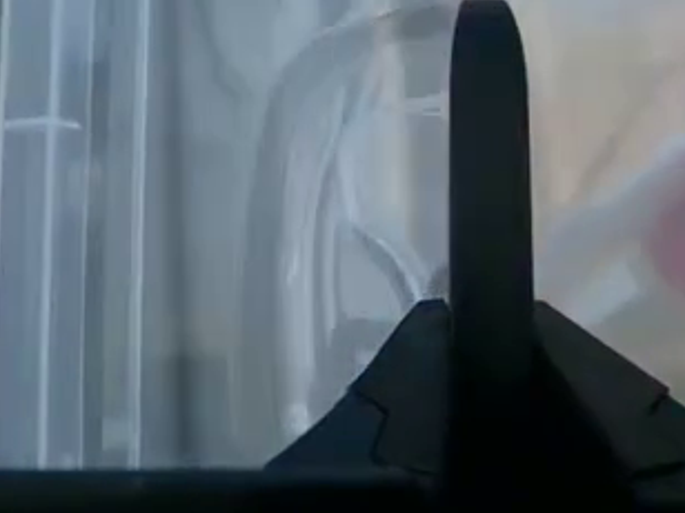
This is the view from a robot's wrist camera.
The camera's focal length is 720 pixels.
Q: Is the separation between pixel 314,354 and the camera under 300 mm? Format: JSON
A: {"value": false}
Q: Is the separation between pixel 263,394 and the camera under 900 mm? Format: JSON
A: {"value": true}
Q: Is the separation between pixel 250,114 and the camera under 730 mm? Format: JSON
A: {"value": true}
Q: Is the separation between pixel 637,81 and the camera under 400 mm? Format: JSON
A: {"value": true}
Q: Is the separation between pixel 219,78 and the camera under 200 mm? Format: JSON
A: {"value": false}
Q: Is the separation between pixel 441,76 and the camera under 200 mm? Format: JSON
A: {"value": false}
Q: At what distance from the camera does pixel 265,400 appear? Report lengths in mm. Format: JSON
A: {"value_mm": 403}
